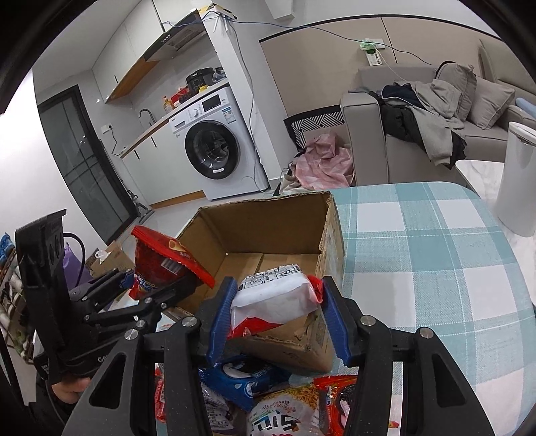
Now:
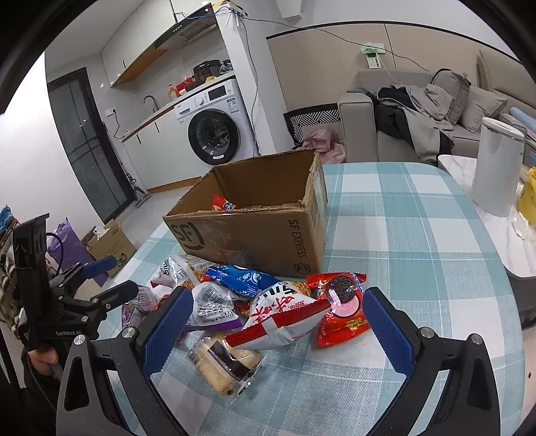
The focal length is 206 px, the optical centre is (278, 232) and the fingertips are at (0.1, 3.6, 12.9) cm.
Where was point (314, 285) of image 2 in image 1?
[323, 387]
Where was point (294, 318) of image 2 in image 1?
out of view
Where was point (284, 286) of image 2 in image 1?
[283, 417]
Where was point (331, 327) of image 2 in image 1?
out of view
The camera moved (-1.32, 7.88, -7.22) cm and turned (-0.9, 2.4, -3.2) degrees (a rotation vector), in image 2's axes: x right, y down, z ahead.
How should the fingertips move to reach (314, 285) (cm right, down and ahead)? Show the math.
In image 1: (323, 387)
Lens distortion: too large to triangulate
Estimated depth ≈ 21.2 cm
Right of the camera ≈ 3.9 cm
Down from the camera ≈ 5.6 cm
Offset = (right, down, depth) - fingertips = (3.9, 5.6, 21.2) - (0.1, 3.6, 12.9) = (3.8, 2.0, 8.3) cm
Would closing now pinch that exact spot? no
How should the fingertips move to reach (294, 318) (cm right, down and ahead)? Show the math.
In image 1: out of view, so can't triangulate
Estimated depth ≈ 14.7 cm
Right of the camera ≈ 1.3 cm
Down from the camera ≈ 6.5 cm
Offset = (right, down, depth) - fingertips = (1.3, 6.5, 14.7) - (0.1, 3.6, 12.9) = (1.2, 2.9, 1.8) cm
Would closing now pinch that exact spot? no
